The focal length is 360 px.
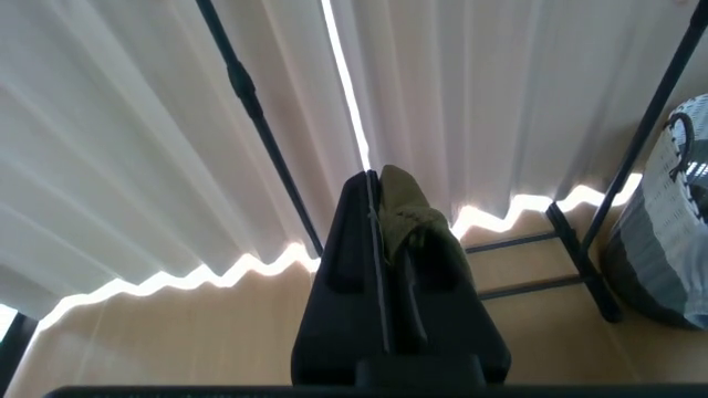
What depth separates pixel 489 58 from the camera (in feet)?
2.666

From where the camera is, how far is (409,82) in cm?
83.8

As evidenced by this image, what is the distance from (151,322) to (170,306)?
8.4cm

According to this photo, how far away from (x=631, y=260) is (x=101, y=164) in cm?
136.9

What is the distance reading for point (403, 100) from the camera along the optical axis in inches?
34.70

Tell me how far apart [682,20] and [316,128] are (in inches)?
33.41

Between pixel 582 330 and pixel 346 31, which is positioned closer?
pixel 346 31

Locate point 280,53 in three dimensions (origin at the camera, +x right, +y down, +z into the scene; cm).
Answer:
(-15.0, -31.0, 78.6)

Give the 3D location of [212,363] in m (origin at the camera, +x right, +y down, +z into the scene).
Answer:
(-0.447, 0.544, 1.180)

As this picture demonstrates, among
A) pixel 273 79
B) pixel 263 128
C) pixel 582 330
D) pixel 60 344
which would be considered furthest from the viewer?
pixel 60 344

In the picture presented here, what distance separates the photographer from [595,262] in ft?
3.603

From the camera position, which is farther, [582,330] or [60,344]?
[60,344]

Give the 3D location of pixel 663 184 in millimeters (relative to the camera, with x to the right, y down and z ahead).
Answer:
(665, -26, 766)

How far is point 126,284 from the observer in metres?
1.400

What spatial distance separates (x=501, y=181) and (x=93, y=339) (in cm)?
153.9

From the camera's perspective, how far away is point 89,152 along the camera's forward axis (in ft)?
2.885

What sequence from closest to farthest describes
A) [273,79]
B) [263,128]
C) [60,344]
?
[263,128], [273,79], [60,344]

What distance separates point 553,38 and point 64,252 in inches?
60.99

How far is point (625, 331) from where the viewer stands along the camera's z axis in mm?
977

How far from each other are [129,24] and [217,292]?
37.54 inches

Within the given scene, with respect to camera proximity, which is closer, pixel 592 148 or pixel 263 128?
pixel 263 128

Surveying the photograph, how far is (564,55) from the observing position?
82.9cm

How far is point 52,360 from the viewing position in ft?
4.325
